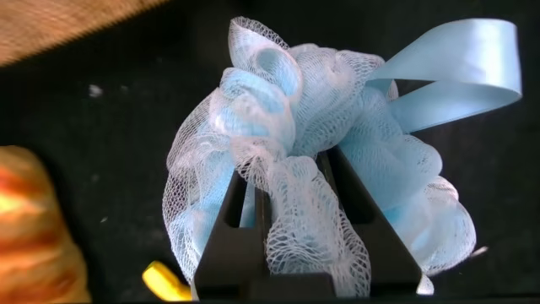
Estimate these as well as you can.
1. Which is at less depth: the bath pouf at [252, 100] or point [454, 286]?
the bath pouf at [252, 100]
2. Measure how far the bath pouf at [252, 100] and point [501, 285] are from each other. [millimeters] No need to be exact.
303 millimetres
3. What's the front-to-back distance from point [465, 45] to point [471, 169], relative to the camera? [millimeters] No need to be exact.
129 millimetres
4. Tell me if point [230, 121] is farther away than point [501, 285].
no
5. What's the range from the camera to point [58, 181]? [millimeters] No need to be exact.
161 millimetres
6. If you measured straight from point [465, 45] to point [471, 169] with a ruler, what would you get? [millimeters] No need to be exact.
171 millimetres
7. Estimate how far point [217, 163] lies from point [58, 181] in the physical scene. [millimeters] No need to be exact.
115 millimetres
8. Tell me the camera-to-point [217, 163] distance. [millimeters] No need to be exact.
114 millimetres
